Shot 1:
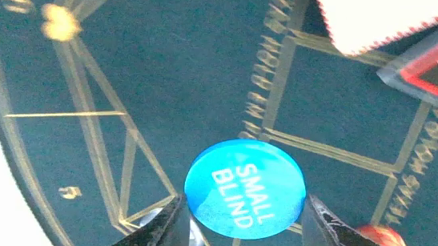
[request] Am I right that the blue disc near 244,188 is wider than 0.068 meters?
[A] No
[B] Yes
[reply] [A]
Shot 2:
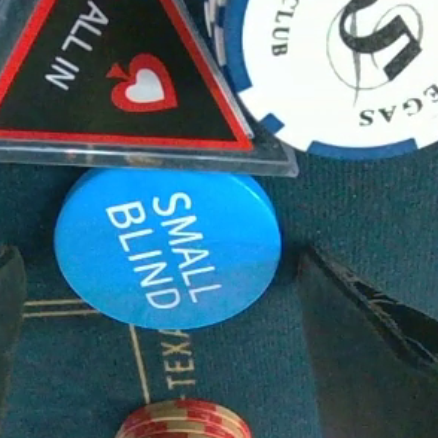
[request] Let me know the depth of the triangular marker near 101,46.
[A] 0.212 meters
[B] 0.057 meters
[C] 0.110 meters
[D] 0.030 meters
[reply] [C]
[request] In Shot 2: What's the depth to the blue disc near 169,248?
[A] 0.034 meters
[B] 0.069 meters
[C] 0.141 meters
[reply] [C]
